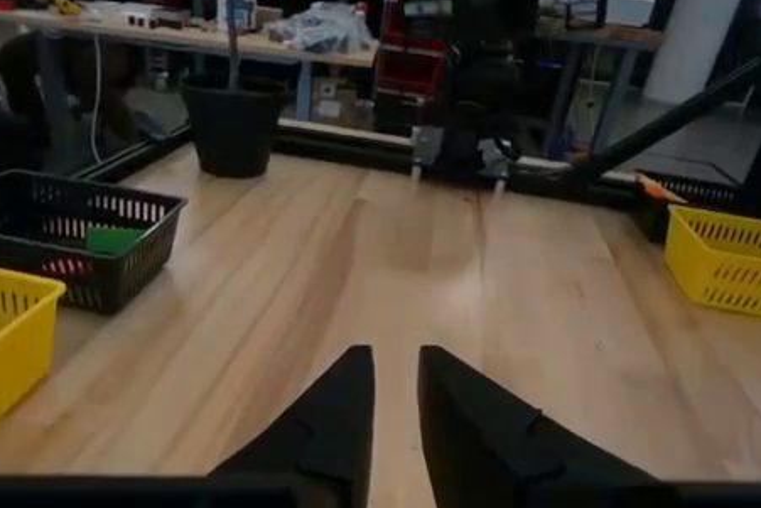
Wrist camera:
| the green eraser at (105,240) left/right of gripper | Left |
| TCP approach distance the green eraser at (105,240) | 0.321m |
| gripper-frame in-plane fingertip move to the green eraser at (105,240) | 0.209m left / 0.062m down |
